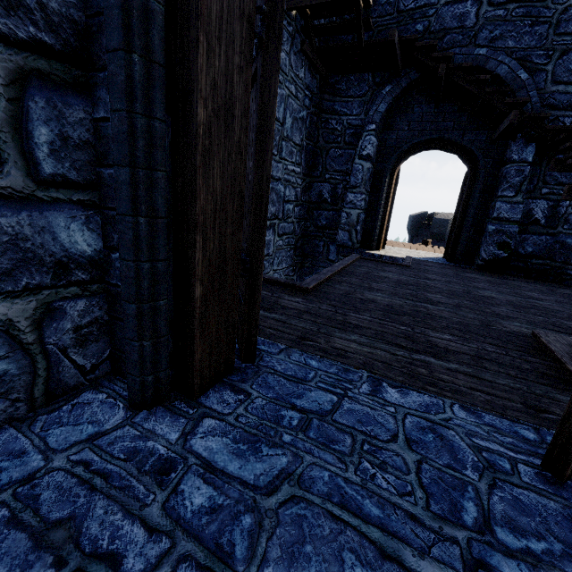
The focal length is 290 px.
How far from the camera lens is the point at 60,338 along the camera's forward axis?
1.34 metres

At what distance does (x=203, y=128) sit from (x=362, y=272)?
13.7 feet

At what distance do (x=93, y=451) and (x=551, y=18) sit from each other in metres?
9.02

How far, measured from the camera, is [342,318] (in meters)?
2.80

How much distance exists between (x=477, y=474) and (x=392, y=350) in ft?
3.45

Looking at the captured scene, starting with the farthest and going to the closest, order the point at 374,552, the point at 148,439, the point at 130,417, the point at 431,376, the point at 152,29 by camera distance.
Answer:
the point at 431,376 > the point at 130,417 > the point at 148,439 > the point at 152,29 > the point at 374,552

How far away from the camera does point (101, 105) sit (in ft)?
4.04

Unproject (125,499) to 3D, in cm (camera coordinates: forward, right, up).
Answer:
(99, -56, -74)

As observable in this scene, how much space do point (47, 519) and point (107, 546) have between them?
230mm

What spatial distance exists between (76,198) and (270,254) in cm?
547

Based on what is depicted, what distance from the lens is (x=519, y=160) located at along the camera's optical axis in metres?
5.74

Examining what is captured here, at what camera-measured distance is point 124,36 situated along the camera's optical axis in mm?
961

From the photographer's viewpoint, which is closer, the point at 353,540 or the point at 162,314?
the point at 353,540

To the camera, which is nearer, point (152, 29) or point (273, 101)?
point (152, 29)

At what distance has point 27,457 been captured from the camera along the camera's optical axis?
110cm

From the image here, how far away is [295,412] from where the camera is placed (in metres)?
1.50

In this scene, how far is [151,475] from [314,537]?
2.06 feet

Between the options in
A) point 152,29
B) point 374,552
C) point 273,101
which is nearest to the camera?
point 374,552

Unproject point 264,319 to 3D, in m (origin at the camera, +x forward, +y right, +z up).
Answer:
(2.58, -0.20, -0.30)

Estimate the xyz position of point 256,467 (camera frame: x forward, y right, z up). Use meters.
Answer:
(1.16, -0.12, -0.74)

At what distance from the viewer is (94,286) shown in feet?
4.71

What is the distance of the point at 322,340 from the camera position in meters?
2.29

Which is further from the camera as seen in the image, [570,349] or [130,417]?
[570,349]
